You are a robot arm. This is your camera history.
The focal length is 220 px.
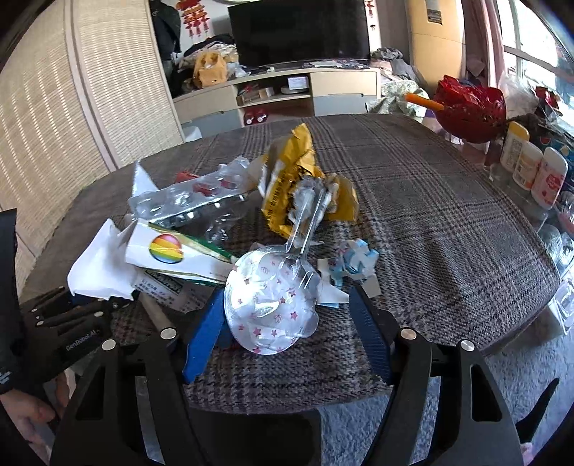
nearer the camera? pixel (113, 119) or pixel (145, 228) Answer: pixel (145, 228)
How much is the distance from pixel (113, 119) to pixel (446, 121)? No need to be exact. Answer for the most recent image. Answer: approx. 41 inches
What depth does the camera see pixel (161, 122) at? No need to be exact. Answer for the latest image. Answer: approx. 32 inches
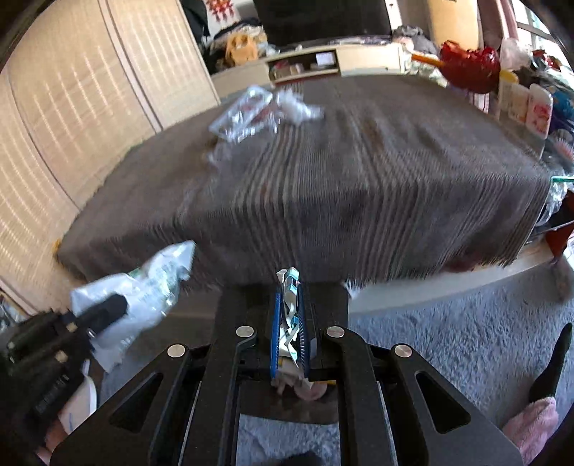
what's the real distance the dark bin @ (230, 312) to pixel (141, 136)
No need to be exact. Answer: approx. 32 inches
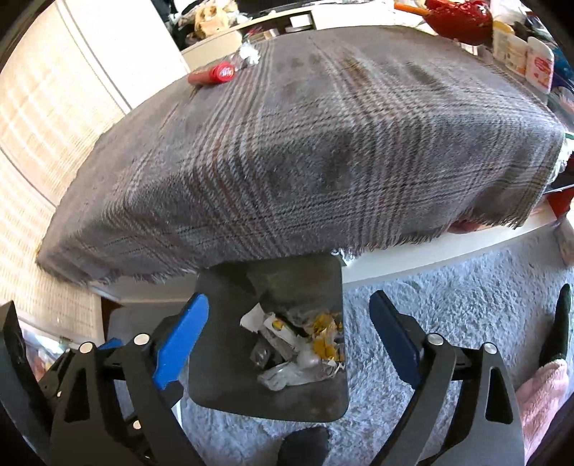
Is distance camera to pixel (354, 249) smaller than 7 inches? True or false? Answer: false
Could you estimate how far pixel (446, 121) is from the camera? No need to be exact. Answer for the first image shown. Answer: approx. 14 inches
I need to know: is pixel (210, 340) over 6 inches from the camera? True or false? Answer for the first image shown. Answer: false
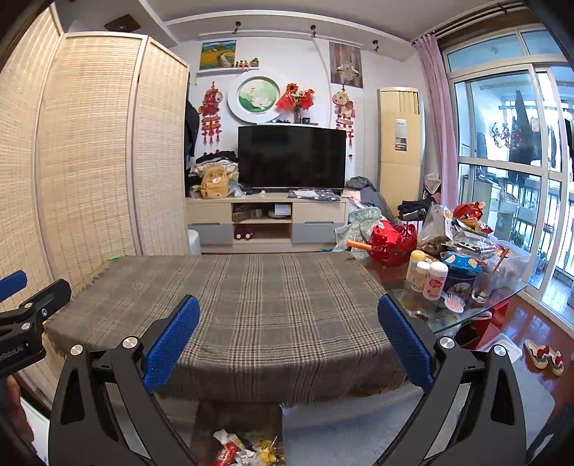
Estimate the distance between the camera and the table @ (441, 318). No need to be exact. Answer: approx. 18 inches
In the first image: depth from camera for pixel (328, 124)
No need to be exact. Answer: approx. 17 inches
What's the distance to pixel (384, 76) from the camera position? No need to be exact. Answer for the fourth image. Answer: approx. 76 inches
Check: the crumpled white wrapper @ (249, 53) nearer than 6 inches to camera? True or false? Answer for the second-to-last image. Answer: false
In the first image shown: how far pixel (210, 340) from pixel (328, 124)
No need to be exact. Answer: approx. 18 inches
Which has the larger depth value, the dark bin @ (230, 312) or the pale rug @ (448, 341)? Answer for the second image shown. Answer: the pale rug
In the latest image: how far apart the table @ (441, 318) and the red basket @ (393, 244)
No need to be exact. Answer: approx. 13 inches
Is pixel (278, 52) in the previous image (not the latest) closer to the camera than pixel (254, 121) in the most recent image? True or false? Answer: true
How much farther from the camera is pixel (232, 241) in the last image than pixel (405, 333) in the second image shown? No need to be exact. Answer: 57 inches
